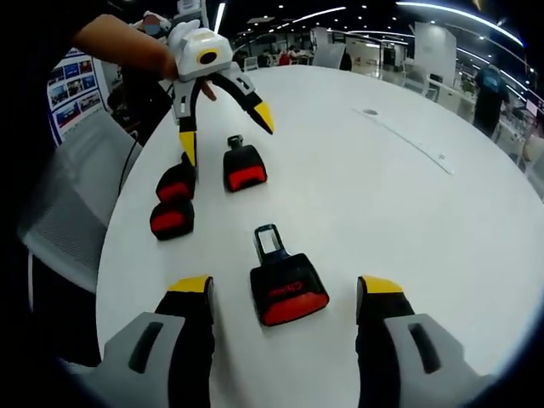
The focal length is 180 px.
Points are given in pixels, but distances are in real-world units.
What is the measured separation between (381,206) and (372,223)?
0.029 m

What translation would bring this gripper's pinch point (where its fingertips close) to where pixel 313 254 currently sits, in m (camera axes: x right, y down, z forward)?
(0.028, -0.014, 0.025)

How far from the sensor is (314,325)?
0.108 m

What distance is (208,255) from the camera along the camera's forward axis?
0.524ft

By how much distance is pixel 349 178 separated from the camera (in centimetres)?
21.5

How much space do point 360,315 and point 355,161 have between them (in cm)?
21.5

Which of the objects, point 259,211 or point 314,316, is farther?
point 259,211

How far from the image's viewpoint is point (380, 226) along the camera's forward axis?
16.1 cm

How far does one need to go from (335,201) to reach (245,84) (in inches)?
7.98

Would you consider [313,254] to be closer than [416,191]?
Yes

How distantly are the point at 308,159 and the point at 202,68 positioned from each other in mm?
197

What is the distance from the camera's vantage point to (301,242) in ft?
0.528

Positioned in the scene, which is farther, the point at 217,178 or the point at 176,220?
the point at 217,178

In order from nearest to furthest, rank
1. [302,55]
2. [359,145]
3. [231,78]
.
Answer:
[231,78] < [359,145] < [302,55]

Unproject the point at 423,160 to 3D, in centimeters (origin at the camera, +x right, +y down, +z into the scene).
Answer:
(25.6, -7.0, 23.1)

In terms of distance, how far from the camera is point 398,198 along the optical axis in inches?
7.18

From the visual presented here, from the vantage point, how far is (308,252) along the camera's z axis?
0.153m

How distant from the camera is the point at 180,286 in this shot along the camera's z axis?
85mm

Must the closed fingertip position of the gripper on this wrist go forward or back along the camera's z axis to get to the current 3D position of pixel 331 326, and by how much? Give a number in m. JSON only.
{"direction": "back", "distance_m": 0.020}

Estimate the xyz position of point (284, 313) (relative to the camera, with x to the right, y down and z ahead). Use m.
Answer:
(0.004, 0.072, 0.098)

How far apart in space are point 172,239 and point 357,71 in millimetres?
6003

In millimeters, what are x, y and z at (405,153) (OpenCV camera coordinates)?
(221, -81, 247)

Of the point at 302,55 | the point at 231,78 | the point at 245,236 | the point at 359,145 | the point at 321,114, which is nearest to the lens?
the point at 245,236

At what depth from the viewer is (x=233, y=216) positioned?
0.628 feet

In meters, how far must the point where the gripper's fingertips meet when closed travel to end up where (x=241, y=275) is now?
0.039

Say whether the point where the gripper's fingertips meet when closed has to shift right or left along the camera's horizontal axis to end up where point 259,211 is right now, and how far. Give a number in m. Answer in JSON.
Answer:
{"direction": "left", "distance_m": 0.023}

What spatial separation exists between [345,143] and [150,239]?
32.1cm
